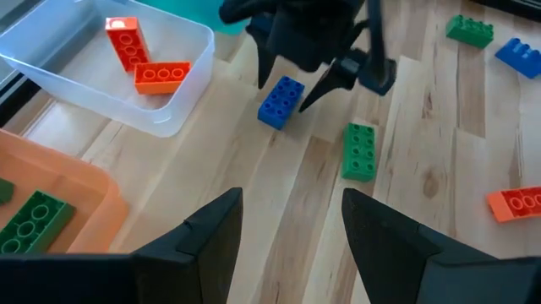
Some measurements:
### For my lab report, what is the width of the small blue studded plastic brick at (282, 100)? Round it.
0.03 m.

